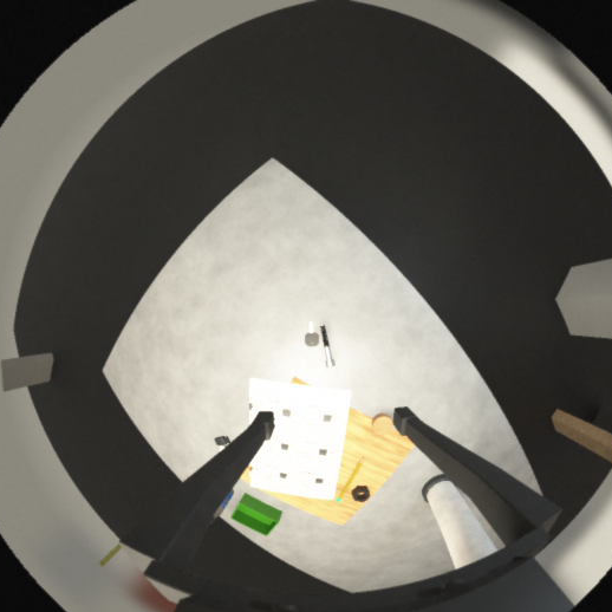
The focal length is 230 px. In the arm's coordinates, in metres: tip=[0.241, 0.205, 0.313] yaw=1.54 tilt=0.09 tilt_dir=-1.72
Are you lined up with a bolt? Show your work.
Bolt: pixel (327, 349)
Spot straight below the gripper: (337, 351)
Gap right in the picture ≈ -0.017 m
Gap up in the picture ≈ 0.006 m
Picture right, in the arm's axes = (cos(yaw), sin(yaw)) = (cos(1.54), sin(1.54)) = (0.031, 1.000)
Picture up, in the arm's axes = (-sin(yaw), cos(yaw)) = (-1.000, 0.031)
Move = gap right × picture right + gap up × picture up = -0.017 × (0.031, 1.000) + 0.006 × (-1.000, 0.031) = (-0.007, -0.017) m
Goal = tip + move = (0.241, 0.205) + (-0.007, -0.017) = (0.234, 0.188) m
Length of the move = √((-0.007)² + (-0.017)²) = 0.018 m
Lined up (within 0.02 m)? 0.018 < 0.02, so yes
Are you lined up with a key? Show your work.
Key: pixel (311, 337)
Spot straight below the gripper: (337, 351)
Gap right in the picture ≈ -0.050 m
Gap up in the picture ≈ 0.028 m
Picture right, in the arm's axes = (cos(yaw), sin(yaw)) = (cos(1.54), sin(1.54)) = (0.031, 1.000)
Picture up, in the arm's axes = (-sin(yaw), cos(yaw)) = (-1.000, 0.031)
Move = gap right × picture right + gap up × picture up = -0.050 × (0.031, 1.000) + 0.028 × (-1.000, 0.031) = (-0.030, -0.049) m
Goal = tip + move = (0.241, 0.205) + (-0.030, -0.049) = (0.211, 0.156) m
Length of the move = √((-0.030)² + (-0.049)²) = 0.057 m
Lined up (within 0.02 m)? 0.057 ≥ 0.02, so no
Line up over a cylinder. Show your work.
Cylinder: pixel (382, 423)
Spot straight below the gripper: (337, 351)
Gap right in the picture ≈ 0.091 m
Gap up in the picture ≈ -0.144 m
Picture right, in the arm's axes = (cos(yaw), sin(yaw)) = (cos(1.54), sin(1.54)) = (0.031, 1.000)
Picture up, in the arm's axes = (-sin(yaw), cos(yaw)) = (-1.000, 0.031)
Move = gap right × picture right + gap up × picture up = 0.091 × (0.031, 1.000) + (-0.144) × (-1.000, 0.031) = (0.147, 0.087) m
Goal = tip + move = (0.241, 0.205) + (0.147, 0.087) = (0.388, 0.292) m
Length of the move = √(0.147² + 0.087²) = 0.171 m
Lined up before the move (within 0.02 m)? 0.171 ≥ 0.02, so no
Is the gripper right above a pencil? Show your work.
Pencil: pixel (350, 480)
Spot straight below the gripper: (337, 351)
Gap right in the picture ≈ 0.033 m
Gap up in the picture ≈ -0.298 m
Picture right, in the arm's axes = (cos(yaw), sin(yaw)) = (cos(1.54), sin(1.54)) = (0.031, 1.000)
Picture up, in the arm's axes = (-sin(yaw), cos(yaw)) = (-1.000, 0.031)
Move = gap right × picture right + gap up × picture up = 0.033 × (0.031, 1.000) + (-0.298) × (-1.000, 0.031) = (0.299, 0.024) m
Goal = tip + move = (0.241, 0.205) + (0.299, 0.024) = (0.540, 0.229) m
Length of the move = √(0.299² + 0.024²) = 0.300 m
Lined up (within 0.02 m)? 0.300 ≥ 0.02, so no
